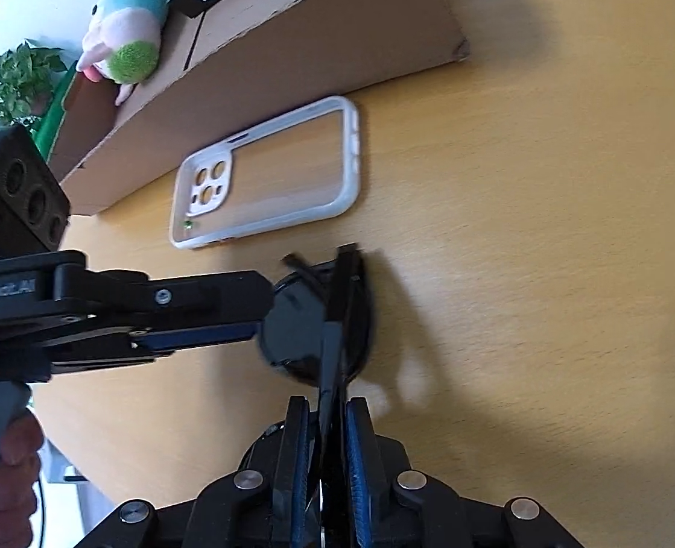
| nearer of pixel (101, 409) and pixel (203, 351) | Pixel (203, 351) |
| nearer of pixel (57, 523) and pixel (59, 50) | Pixel (59, 50) |
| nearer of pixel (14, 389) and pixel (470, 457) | Pixel (14, 389) |
